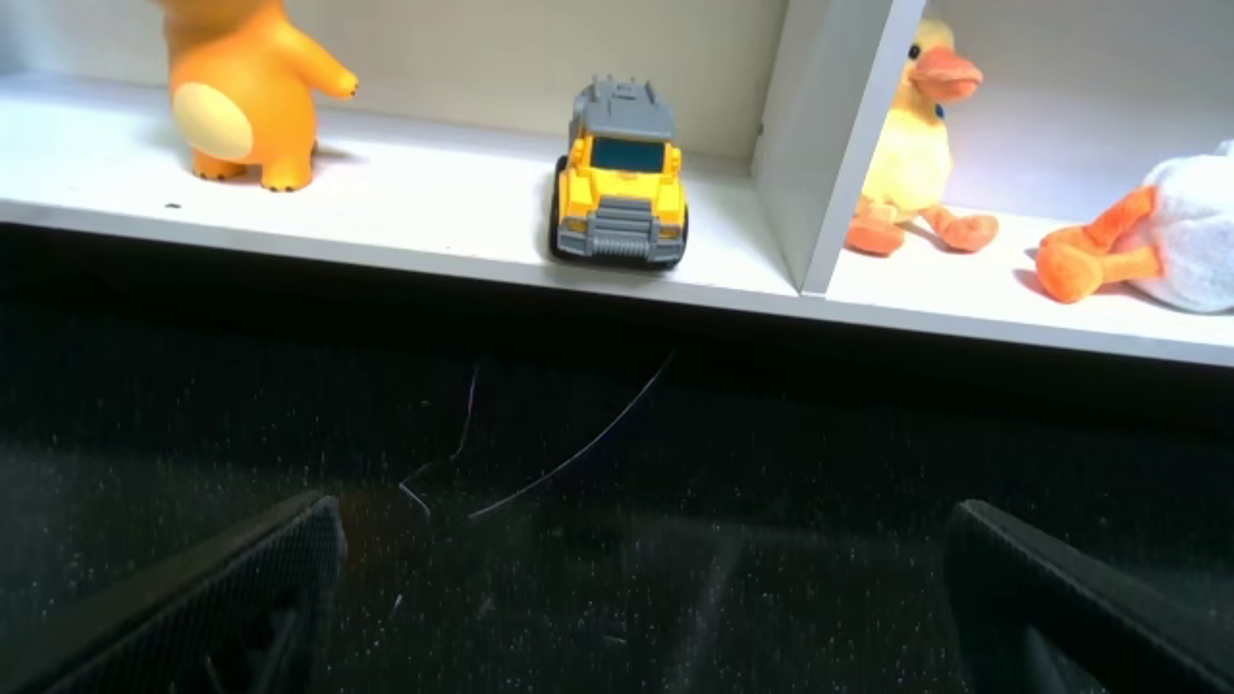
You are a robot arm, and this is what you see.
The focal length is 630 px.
The yellow truck is roughly 5.4 centimeters across.
From the viewpoint of this photo, the upright dividers is 28.2 centimeters away.
From the lens, the yellow truck is about 26.9 centimeters away.
